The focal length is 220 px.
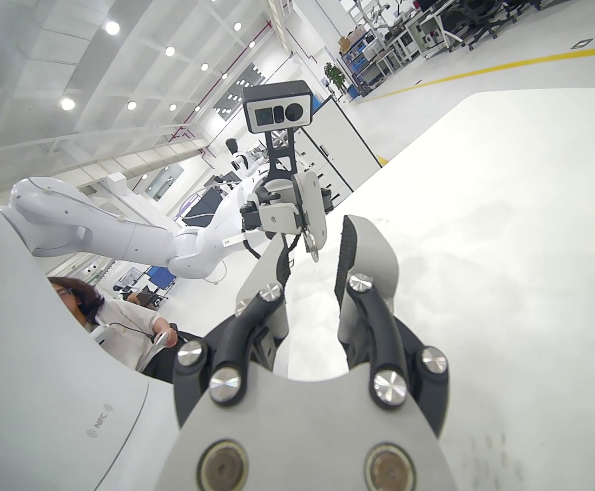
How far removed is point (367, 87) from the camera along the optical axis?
221.17 inches

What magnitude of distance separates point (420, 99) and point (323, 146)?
183.1 cm

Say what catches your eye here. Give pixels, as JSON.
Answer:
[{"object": "small silver key", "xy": [313, 246]}]

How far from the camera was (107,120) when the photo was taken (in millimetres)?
4129

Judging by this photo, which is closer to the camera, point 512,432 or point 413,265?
point 512,432

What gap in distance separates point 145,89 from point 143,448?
6.030 metres

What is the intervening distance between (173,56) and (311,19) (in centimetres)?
332.9

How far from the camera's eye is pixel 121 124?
4553mm

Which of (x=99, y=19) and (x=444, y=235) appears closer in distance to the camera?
(x=444, y=235)

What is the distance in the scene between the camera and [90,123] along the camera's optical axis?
382.2 cm

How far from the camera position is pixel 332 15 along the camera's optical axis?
489.3cm

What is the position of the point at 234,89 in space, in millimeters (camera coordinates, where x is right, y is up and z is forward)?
(-1759, 4006, 5860)

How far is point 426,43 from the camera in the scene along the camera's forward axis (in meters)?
4.392

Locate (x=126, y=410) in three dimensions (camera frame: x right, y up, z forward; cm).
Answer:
(-23.8, -24.2, 27.5)

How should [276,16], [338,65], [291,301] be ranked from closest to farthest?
[291,301] → [276,16] → [338,65]

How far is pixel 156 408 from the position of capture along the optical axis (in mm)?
303

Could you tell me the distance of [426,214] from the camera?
1.137ft

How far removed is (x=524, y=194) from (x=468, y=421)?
0.254 metres
